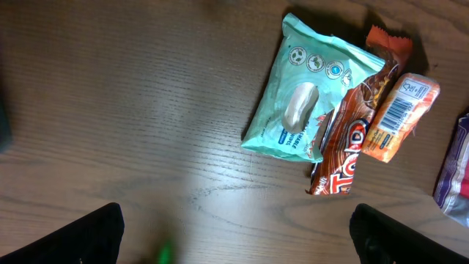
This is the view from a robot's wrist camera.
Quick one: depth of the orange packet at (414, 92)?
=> 19.8 centimetres or so.
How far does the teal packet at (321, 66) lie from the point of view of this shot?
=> Somewhere near 17.9 centimetres.
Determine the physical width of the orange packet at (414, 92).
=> I'd put it at 3.3 centimetres.
